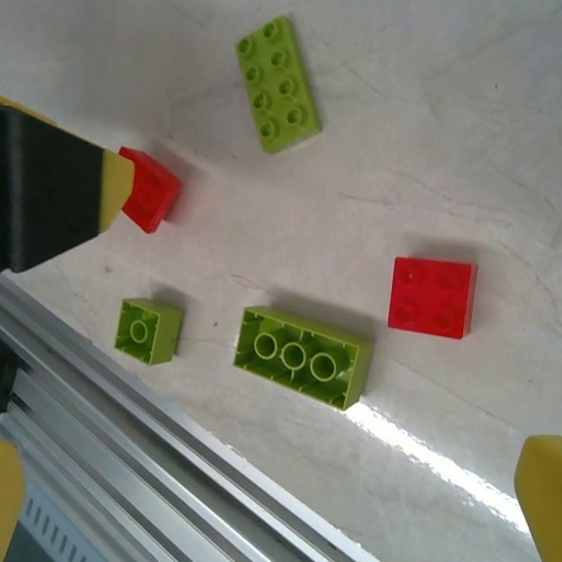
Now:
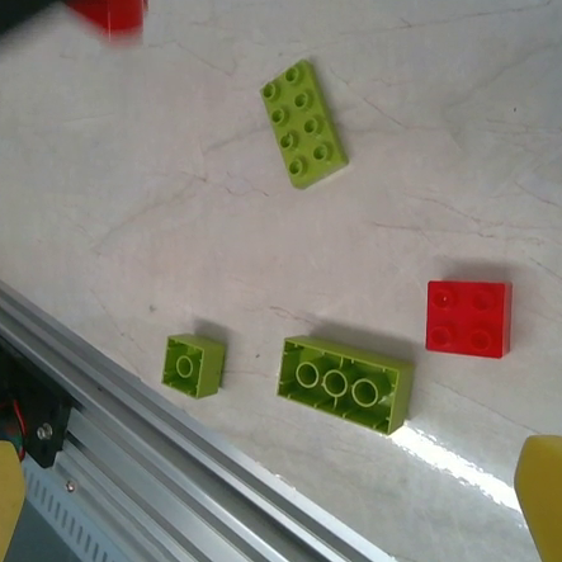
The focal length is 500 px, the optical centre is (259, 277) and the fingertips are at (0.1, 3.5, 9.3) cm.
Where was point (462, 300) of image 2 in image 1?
[428, 278]
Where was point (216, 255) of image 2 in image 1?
[178, 218]
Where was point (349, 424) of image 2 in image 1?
[305, 397]
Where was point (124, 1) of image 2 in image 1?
out of view
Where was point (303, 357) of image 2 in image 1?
[263, 327]
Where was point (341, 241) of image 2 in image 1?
[309, 211]
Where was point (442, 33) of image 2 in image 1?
[428, 0]
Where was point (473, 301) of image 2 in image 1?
[439, 280]
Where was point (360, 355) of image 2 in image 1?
[321, 329]
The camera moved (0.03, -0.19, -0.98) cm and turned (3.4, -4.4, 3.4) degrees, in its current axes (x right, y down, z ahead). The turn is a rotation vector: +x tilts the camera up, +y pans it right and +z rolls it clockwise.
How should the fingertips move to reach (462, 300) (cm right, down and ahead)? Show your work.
In image 1: (428, 278)
Lens distortion: small
Without the rotation = (428, 278) rotated by (-3.4, 4.4, -3.4) degrees = (473, 297)
Parallax in x = 473 - 462 = 11 px
Pixels from centre = 473 - 259 = 214 px
Depth = (focal length * move right - pixels from centre * move ahead) / parallax = (500 * 0.03 - 214 * (-0.98)) / 11 = (15 - (-209.72)) / 11 = 224.72 / 11 = 20.4 cm
Right of the camera = (x - centre x) * depth / focal length = (462 - 259) * 20.4 / 500 = 8.3 cm
Down from the camera = (y - centre y) * depth / focal length = (300 - 277) * 20.4 / 500 = 0.9 cm
Offset = (right, down, depth) - fingertips = (8.3, 0.9, 20.4) - (0.1, 3.5, 9.3) = (8.2, -2.6, 11.1) cm
Would the fingertips close on that exact spot? no
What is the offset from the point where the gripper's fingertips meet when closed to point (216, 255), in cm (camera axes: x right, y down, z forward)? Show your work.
In image 1: (178, 218)
Lens distortion: small
Without the rotation = (178, 218) rotated by (-3.4, 4.4, -3.4) degrees = (215, 252)
Parallax in y = 252 - 255 = -3 px, too small to triangulate
Depth by eye ~ 31.8 cm
Right of the camera = (x - centre x) * depth / focal length = (216 - 259) * 31.8 / 500 = -2.7 cm
Down from the camera = (y - centre y) * depth / focal length = (255 - 277) * 31.8 / 500 = -1.4 cm
Offset = (right, down, depth) - fingertips = (-2.7, -1.4, 31.8) - (0.1, 3.5, 9.3) = (-2.8, -4.9, 22.5) cm
Would the fingertips close on that exact spot? no
